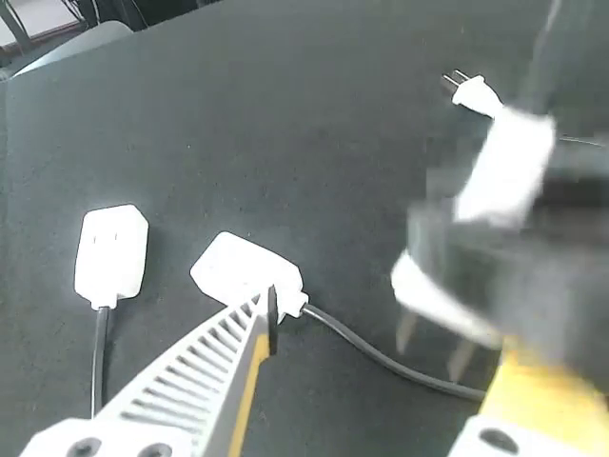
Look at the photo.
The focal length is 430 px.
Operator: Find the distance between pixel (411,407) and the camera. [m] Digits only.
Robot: 0.184
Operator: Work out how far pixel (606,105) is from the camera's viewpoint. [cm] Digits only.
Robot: 27.1
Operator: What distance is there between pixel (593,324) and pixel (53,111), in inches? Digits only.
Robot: 14.6
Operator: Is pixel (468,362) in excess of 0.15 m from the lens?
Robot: Yep.
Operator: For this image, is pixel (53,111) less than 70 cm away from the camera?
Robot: Yep.
